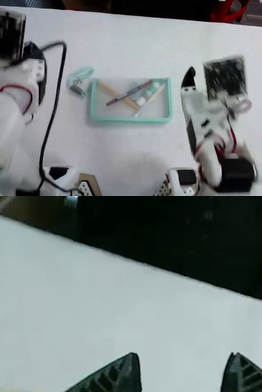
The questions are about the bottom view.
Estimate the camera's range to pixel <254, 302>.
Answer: 53 cm
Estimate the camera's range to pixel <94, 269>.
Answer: 51 cm
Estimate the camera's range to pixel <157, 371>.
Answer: 43 cm
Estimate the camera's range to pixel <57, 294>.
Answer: 47 cm
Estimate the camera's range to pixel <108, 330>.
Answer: 45 cm
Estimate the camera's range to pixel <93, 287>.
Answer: 49 cm
